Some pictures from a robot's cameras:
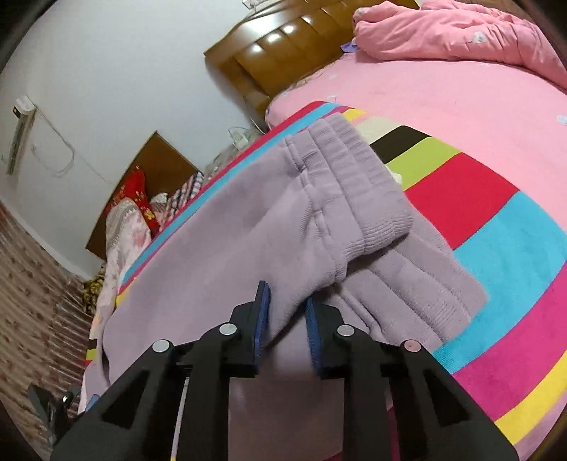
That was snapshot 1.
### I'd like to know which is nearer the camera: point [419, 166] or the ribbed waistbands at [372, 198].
The ribbed waistbands at [372, 198].

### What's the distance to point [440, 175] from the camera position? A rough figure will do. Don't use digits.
One hundred forty-three millimetres.

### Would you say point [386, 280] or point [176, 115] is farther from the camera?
Point [176, 115].

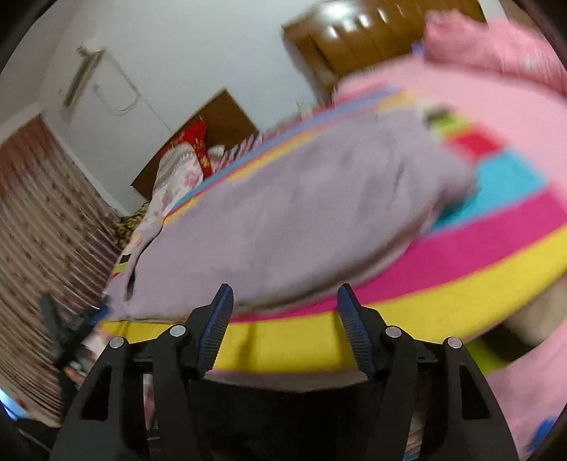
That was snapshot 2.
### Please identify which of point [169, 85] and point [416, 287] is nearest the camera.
Point [416, 287].

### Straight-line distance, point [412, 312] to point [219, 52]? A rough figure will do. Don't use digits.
One thousand seven hundred ninety-eight millimetres.

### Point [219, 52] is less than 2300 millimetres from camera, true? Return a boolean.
True

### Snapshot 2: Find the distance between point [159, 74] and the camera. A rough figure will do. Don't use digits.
One thousand one hundred ninety-three millimetres.

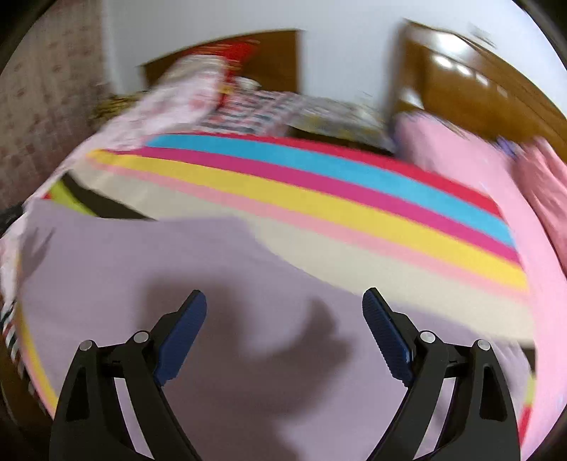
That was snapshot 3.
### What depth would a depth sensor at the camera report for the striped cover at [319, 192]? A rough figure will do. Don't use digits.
Two hundred eighty-six millimetres.

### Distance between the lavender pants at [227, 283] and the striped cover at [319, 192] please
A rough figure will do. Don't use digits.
One hundred seventy-one millimetres.

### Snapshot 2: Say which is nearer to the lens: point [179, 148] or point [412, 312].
Point [412, 312].

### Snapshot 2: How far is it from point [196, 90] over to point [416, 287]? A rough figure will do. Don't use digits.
One thousand eight hundred fifty-three millimetres.

